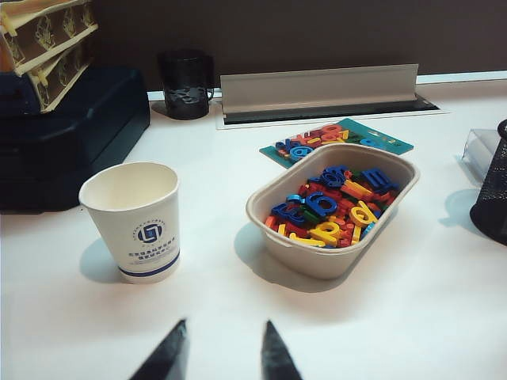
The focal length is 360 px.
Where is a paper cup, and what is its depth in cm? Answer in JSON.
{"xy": [129, 199], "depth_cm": 31.8}
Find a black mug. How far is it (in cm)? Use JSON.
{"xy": [185, 69], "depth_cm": 57.6}
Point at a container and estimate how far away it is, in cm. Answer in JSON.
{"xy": [314, 261], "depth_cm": 28.4}
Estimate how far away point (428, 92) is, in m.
0.703
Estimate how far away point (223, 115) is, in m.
0.633
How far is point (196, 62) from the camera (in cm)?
58.1
